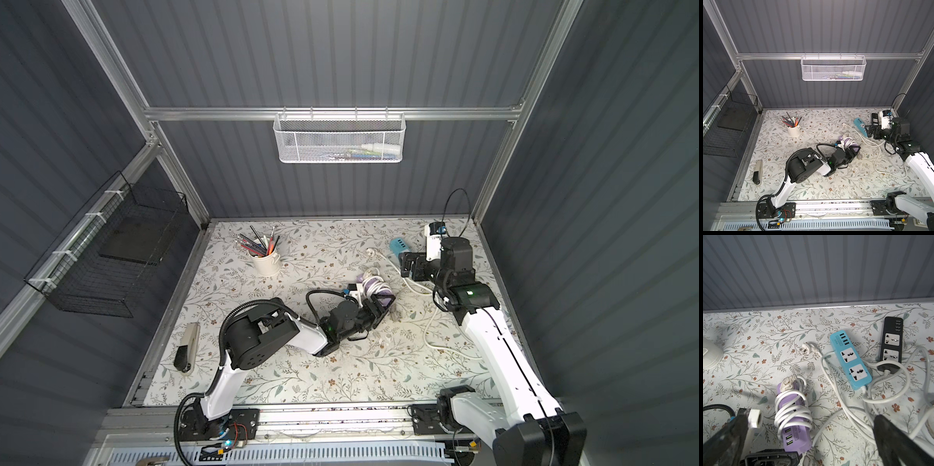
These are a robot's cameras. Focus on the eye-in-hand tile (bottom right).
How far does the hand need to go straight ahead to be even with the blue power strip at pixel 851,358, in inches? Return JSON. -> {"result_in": 9.3}
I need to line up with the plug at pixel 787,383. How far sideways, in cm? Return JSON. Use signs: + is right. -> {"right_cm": -6.1}
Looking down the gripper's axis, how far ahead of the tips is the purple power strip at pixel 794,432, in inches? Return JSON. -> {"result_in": 4.0}
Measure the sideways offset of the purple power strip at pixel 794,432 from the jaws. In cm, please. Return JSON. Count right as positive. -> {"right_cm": -3.6}
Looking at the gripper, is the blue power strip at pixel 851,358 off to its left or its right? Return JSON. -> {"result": "right"}
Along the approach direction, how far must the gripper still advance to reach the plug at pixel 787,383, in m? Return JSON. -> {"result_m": 0.186}
